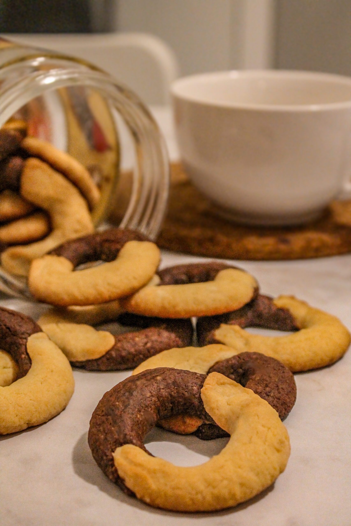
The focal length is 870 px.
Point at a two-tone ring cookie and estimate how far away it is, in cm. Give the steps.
Location: (200, 402)
Endpoints: (91, 426), (288, 454)
Apparent span = √((288 - 91)² + (454 - 426)²) = 199 px
Physical span ≈ 6.3 cm
Distance from the camera = focal length × physical span / apparent span = 870 × 6.3 / 199 = 27.5 cm
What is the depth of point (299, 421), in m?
0.307
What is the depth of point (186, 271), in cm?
37.9
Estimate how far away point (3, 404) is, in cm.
29.3
